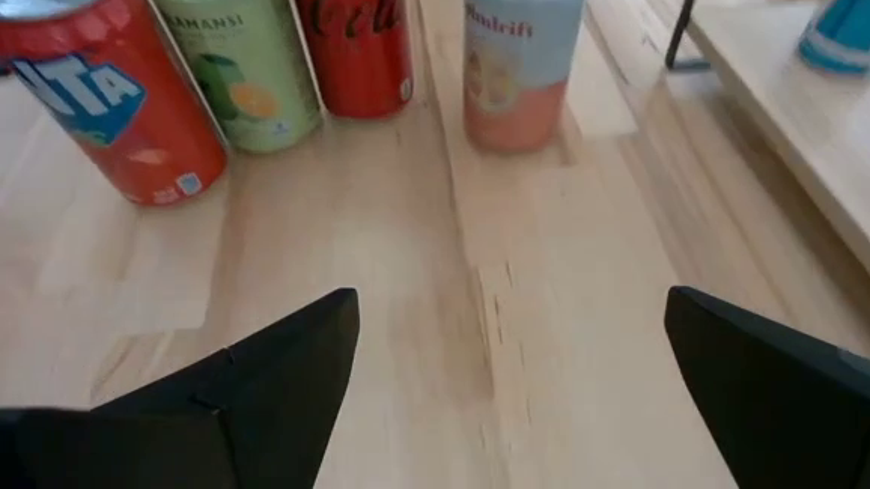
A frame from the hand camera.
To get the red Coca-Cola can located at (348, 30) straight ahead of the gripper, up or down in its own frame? up
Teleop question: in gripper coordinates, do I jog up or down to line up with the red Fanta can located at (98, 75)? up
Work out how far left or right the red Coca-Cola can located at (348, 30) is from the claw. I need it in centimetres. left: 8.2 centimetres
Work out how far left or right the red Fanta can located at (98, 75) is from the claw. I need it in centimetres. left: 17.9 centimetres
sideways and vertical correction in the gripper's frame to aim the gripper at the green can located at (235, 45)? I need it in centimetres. left: 13.5 centimetres and up: 5.3 centimetres
